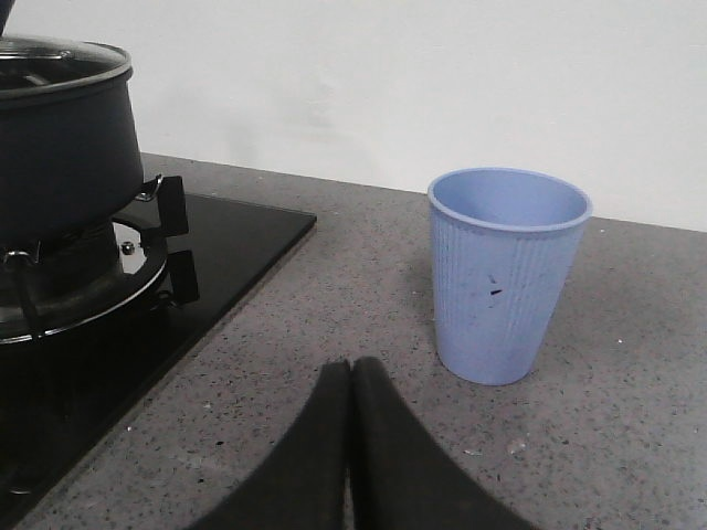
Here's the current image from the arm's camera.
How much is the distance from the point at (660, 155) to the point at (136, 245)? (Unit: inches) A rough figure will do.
Around 18 inches

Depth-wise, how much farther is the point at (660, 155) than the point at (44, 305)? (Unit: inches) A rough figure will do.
Around 5 inches

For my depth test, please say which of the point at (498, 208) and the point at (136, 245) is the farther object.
The point at (136, 245)

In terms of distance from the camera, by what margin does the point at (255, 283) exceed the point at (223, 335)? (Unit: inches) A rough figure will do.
Around 2 inches

